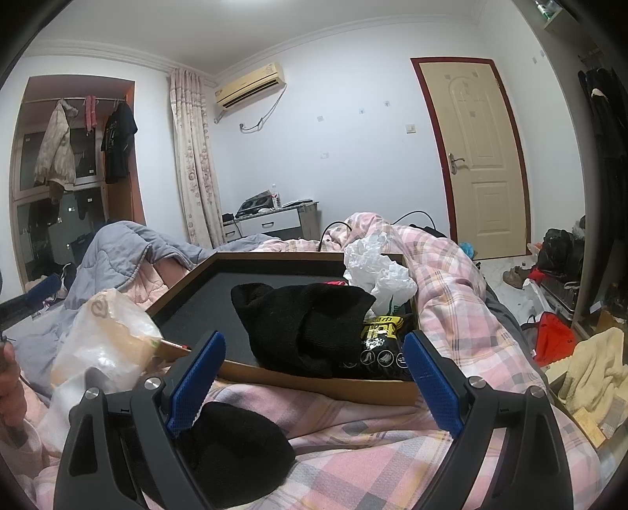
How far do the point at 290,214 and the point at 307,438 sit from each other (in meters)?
1.72

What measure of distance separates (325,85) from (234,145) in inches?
41.89

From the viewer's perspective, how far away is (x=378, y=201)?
6.229ft

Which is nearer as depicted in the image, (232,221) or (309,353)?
(309,353)

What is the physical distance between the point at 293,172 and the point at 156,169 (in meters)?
1.19

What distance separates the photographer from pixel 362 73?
1.54 metres

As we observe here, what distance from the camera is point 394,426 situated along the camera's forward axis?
0.13 metres

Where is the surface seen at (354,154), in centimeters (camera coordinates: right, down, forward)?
(34.9, -95.5, 183.4)

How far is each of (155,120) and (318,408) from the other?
2177mm

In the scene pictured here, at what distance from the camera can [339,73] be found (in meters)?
1.60

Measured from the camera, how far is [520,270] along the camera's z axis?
111.3 cm

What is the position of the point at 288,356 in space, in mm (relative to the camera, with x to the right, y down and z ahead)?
(-15, 54, 143)

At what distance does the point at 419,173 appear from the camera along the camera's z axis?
5.604 ft

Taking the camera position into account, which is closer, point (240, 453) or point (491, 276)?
point (240, 453)

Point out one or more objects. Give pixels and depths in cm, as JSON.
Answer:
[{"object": "tray", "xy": [314, 383], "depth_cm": 14.9}, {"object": "black hat", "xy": [302, 326], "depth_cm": 15.0}, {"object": "crumpled white bag", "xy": [377, 271], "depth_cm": 20.7}]

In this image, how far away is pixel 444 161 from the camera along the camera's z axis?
62.69 inches

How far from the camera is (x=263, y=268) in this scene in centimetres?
35.4

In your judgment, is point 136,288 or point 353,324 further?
point 136,288
